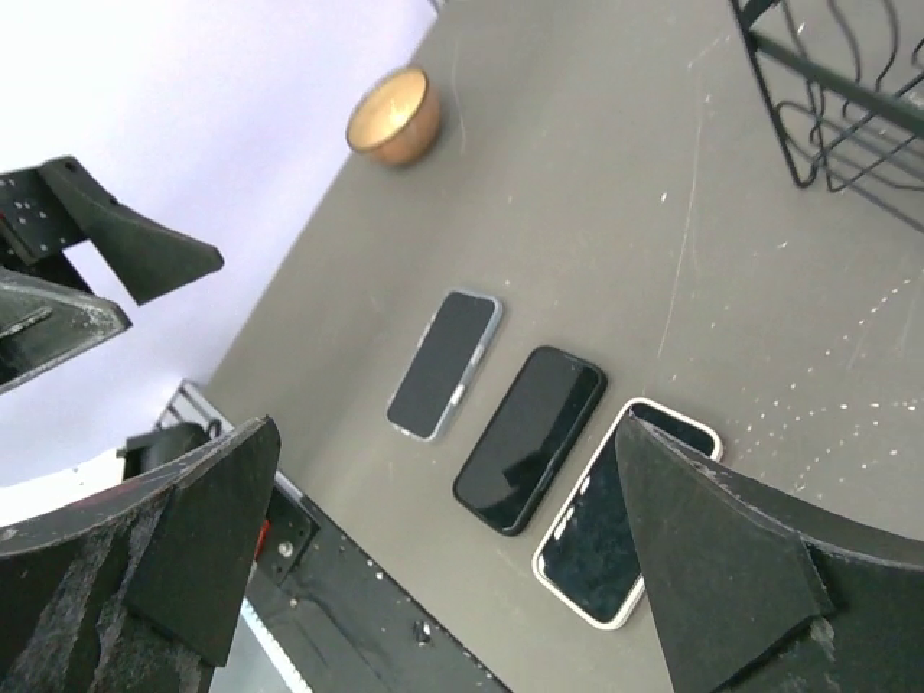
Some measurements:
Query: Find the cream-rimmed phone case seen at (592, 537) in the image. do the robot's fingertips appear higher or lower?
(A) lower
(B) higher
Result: B
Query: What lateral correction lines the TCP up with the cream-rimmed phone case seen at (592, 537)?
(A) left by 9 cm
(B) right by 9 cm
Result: B
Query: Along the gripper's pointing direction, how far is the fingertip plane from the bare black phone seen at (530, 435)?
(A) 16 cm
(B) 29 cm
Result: A
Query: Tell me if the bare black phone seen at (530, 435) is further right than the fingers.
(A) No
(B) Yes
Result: B
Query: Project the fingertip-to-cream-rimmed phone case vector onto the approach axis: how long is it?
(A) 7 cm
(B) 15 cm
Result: A
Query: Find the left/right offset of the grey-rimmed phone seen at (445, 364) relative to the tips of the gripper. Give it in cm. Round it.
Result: Left by 1 cm.
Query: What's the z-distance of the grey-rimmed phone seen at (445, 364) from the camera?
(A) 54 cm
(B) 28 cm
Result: A
